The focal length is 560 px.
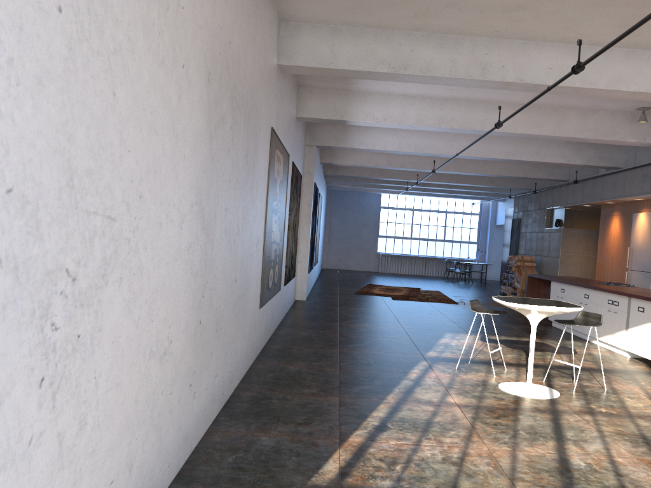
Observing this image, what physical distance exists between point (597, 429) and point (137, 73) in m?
4.47

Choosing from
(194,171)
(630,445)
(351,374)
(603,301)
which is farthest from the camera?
(603,301)

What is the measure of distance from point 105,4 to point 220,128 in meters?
1.92

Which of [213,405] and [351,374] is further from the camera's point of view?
[351,374]

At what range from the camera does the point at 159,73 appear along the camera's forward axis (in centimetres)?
257

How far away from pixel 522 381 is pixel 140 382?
15.8ft

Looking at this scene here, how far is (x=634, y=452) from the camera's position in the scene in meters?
4.30

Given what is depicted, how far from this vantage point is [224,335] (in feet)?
14.9

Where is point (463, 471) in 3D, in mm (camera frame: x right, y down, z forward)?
(752, 1416, 3698)

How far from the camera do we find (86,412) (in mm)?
2038

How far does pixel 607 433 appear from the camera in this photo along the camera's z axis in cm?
472

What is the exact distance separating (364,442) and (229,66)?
289 centimetres

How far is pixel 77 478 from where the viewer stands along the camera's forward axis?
6.57 ft

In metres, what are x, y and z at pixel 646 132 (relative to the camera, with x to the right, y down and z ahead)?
(5.11, -2.13, 9.68)

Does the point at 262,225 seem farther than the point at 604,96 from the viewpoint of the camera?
No

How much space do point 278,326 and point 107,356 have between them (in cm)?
671

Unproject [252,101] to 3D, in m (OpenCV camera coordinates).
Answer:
(-0.88, -1.40, 5.09)

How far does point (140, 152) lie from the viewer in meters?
2.39

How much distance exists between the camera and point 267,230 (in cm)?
675

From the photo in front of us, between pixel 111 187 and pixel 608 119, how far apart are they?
9.48m

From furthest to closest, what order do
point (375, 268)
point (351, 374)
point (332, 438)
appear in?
1. point (375, 268)
2. point (351, 374)
3. point (332, 438)

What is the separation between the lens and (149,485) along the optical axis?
284cm

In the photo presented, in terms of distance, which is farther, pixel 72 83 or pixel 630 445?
pixel 630 445
